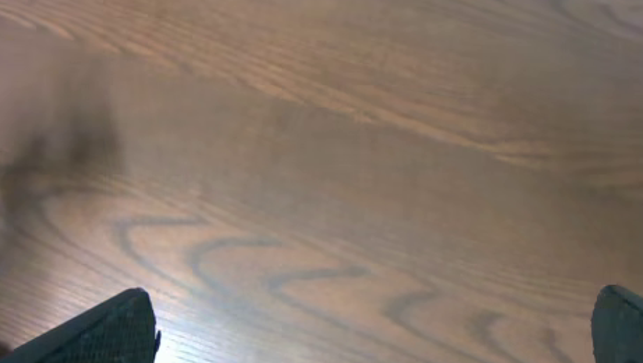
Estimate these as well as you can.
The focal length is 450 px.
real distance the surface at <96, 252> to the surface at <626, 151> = 65.8 cm.
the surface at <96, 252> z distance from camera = 55.7 cm.
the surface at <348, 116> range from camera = 58.3 cm.
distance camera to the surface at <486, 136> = 55.9 cm.
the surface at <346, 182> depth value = 55.5 cm.
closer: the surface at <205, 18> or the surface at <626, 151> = The surface at <626, 151>.
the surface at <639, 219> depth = 50.9 cm.
